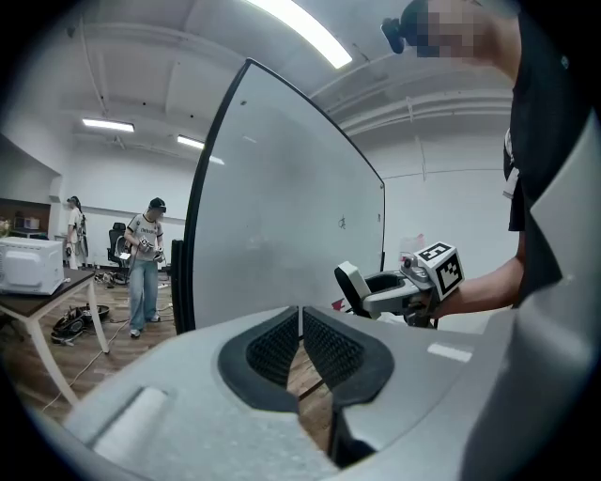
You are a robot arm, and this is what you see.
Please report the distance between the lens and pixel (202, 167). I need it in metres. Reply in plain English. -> I'd say 0.243 m.
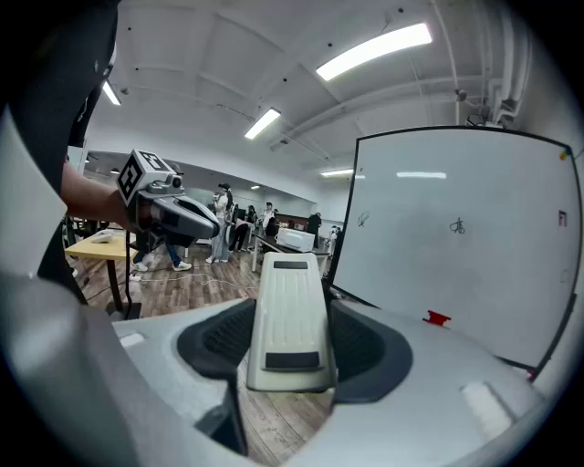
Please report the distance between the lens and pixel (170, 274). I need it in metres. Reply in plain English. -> I'd say 2.036 m.
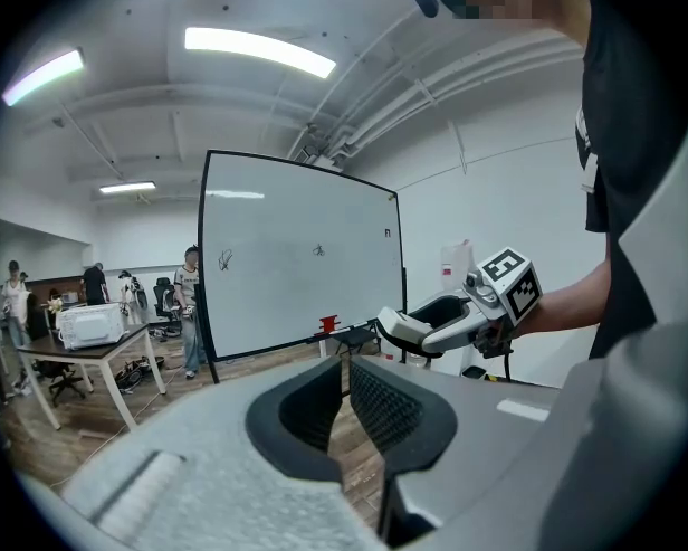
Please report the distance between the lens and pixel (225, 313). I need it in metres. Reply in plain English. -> I'd say 0.646 m.
